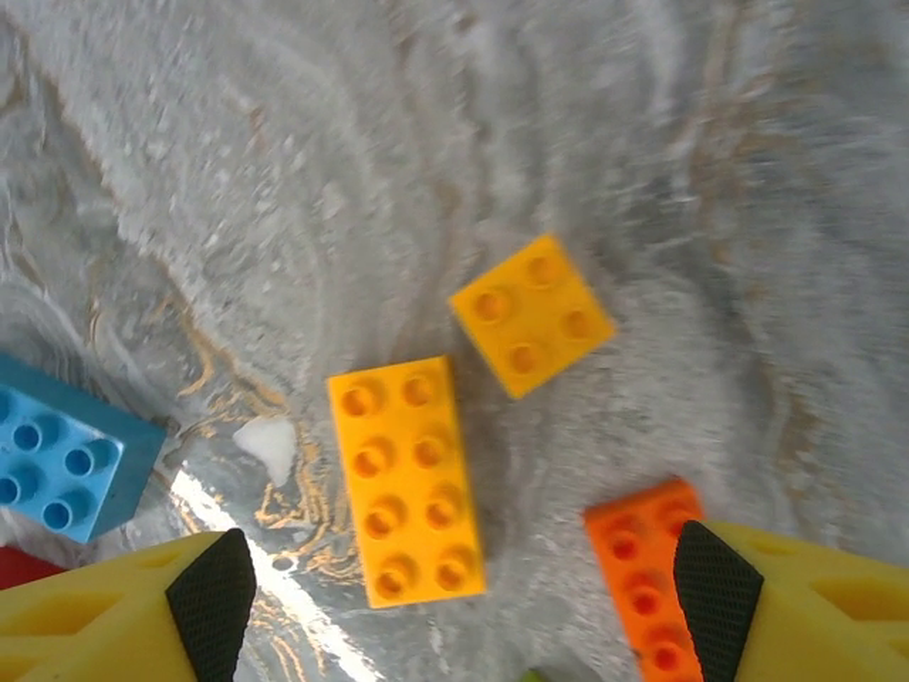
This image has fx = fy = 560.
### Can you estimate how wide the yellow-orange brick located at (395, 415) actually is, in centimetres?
3.1 centimetres wide.

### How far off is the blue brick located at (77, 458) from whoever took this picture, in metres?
The depth is 0.151 metres.

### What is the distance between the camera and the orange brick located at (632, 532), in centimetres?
I'd estimate 14.9 centimetres.

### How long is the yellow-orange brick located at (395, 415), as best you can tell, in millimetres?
My estimate is 63 millimetres.

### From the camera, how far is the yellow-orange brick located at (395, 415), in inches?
Estimated at 5.7 inches.

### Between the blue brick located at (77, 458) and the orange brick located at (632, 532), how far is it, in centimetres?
Roughly 15.3 centimetres.

